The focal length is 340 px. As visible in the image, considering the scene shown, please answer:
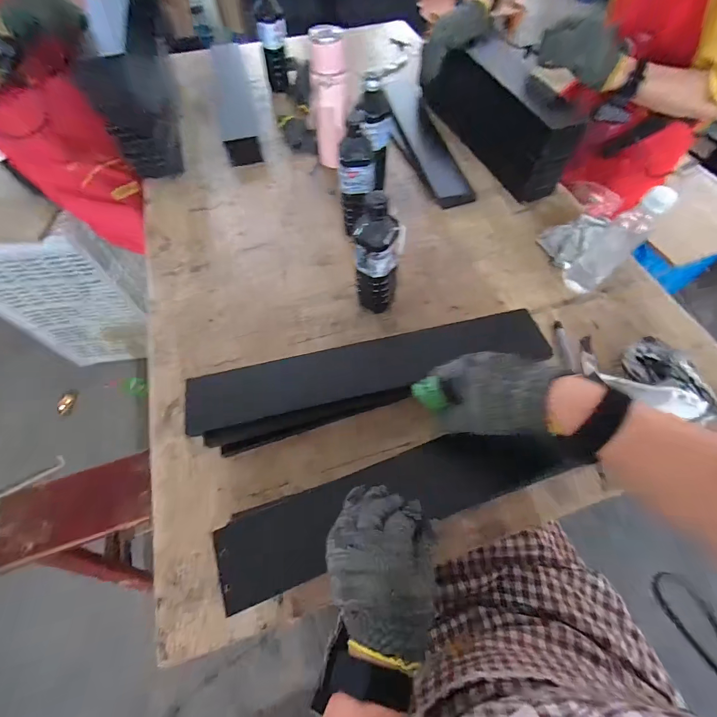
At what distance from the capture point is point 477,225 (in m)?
0.70

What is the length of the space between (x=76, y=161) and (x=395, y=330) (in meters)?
0.98

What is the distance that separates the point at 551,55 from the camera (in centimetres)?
63.4

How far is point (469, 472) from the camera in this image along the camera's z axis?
1.479ft

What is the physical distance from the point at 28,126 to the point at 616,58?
4.099 feet

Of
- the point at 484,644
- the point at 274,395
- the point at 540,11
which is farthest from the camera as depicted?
the point at 540,11

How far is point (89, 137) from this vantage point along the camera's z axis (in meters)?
0.88

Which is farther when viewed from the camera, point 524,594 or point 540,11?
point 540,11

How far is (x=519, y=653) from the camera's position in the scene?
34.4cm

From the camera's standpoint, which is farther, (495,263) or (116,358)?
(116,358)

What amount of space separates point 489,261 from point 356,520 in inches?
21.20

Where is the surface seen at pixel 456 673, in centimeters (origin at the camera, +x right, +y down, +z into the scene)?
(9.5, 30.5, 32.8)

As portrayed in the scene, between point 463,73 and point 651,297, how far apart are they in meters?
0.65

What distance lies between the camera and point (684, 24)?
0.60 m

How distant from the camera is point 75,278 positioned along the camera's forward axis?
1.06 metres

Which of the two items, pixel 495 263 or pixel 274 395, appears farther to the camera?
pixel 495 263

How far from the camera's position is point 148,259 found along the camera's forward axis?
0.69 meters

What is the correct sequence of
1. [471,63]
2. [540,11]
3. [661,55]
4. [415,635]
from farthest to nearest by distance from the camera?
1. [540,11]
2. [471,63]
3. [661,55]
4. [415,635]

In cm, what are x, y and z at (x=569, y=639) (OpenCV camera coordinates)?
(23.1, 30.8, 37.1)

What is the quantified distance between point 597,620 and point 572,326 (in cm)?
41.0

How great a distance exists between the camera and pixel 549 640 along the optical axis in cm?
37.4

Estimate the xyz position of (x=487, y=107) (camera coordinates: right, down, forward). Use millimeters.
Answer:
(286, -556, 751)

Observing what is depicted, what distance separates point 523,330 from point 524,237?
24.6 centimetres
